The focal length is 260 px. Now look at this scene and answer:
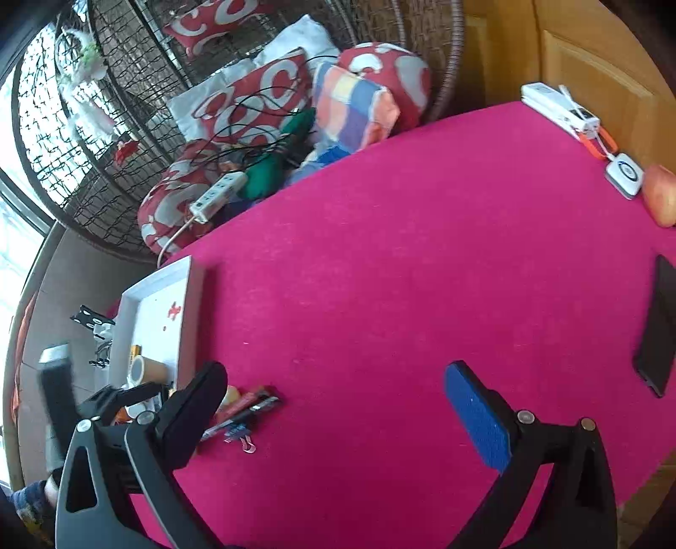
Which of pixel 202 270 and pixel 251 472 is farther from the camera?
pixel 202 270

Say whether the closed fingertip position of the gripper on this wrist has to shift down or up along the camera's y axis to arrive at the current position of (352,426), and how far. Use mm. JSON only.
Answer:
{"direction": "down", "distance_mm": 97}

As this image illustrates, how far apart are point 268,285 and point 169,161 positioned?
2.190 ft

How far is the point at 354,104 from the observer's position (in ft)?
1.200

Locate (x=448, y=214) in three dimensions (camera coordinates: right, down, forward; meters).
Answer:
(0.129, -0.080, 0.272)

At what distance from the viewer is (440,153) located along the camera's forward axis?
1.035 ft

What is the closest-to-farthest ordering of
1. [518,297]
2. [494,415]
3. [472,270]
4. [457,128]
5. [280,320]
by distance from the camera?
[494,415], [518,297], [472,270], [280,320], [457,128]

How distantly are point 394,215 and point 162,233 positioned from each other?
450mm

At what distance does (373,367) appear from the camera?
23.5 cm

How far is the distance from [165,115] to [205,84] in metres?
0.169

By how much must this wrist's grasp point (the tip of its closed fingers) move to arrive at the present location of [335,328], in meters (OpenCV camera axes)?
(-0.002, 0.009, 0.137)

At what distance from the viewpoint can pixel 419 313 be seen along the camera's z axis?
23.9cm

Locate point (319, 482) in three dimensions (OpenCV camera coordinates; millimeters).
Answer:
(-16, 195, 199)

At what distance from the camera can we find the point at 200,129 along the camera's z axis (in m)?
0.613

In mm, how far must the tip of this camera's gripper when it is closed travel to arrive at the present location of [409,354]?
121

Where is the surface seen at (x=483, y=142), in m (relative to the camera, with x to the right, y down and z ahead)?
(0.218, -0.210, 0.296)

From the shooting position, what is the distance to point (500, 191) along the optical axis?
0.842ft

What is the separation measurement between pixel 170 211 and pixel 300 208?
0.308 m

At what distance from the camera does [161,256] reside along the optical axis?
1.477ft

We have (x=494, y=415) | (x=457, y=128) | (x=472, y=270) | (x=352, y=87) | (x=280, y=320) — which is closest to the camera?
(x=494, y=415)

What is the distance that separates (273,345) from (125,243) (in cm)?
48.8

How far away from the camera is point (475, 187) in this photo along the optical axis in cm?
27.2

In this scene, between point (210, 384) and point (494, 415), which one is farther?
point (210, 384)

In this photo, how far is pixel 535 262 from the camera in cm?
20.8

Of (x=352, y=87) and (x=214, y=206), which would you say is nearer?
(x=352, y=87)

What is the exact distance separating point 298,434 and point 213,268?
287 millimetres

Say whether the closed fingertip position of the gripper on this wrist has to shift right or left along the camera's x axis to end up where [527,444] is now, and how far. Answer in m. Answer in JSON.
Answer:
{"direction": "right", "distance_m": 0.057}
